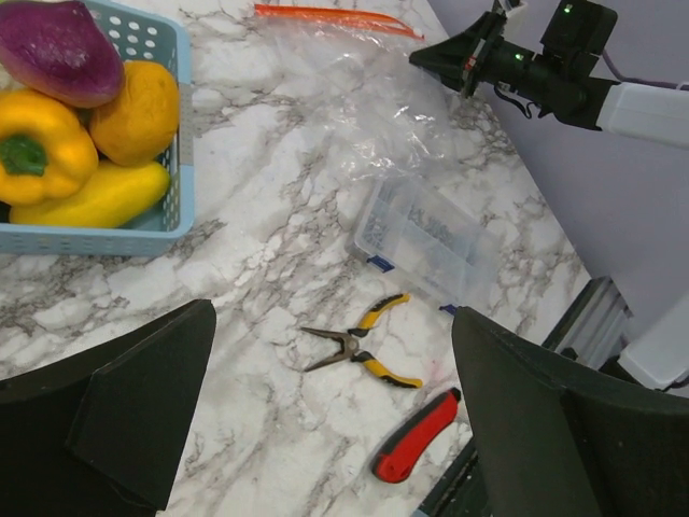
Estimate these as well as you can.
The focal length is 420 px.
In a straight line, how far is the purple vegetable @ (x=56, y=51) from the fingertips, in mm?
Distance is 252 mm.
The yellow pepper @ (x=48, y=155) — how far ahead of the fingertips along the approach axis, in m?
Roughly 0.148 m.
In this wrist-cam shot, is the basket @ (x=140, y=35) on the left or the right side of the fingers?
The basket @ (x=140, y=35)? left.
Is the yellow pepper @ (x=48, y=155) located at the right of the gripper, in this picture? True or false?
false
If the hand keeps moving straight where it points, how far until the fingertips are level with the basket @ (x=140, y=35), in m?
Roughly 0.326 m ahead of the tips.
